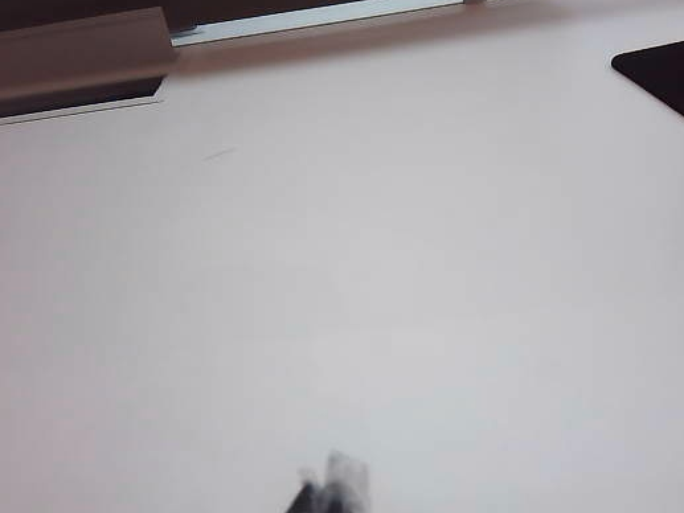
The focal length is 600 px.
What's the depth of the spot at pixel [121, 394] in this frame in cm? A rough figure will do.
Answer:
28
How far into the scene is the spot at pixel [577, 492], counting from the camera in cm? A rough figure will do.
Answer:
20
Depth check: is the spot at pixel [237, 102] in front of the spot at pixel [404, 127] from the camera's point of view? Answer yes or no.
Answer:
No
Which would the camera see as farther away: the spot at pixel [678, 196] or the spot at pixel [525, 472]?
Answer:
spot at pixel [678, 196]
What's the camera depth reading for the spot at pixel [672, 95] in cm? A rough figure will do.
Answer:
42
